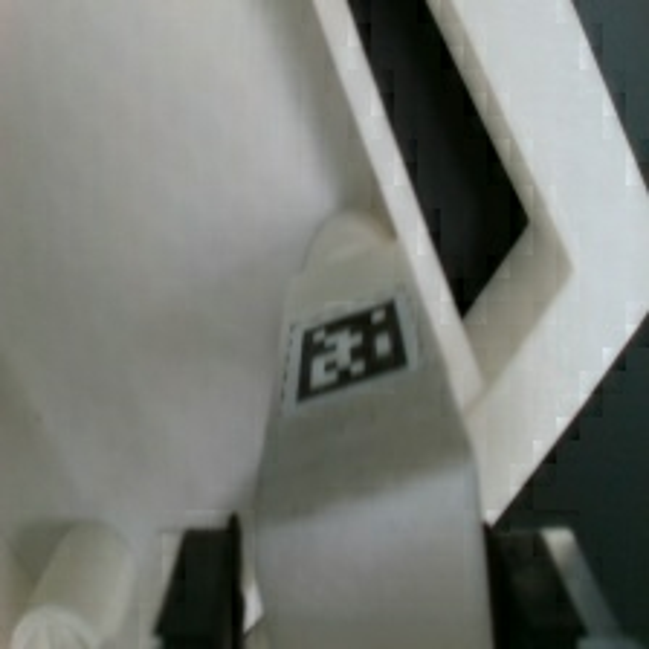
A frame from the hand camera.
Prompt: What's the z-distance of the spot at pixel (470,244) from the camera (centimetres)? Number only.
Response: 14.0

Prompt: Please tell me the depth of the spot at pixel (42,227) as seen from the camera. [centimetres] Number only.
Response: 14.1

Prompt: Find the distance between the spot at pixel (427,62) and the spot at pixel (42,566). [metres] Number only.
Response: 0.165

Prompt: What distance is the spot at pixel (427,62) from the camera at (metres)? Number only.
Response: 0.131

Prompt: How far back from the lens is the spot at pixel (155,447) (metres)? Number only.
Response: 0.155

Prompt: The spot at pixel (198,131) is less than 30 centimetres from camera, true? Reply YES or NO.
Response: YES.

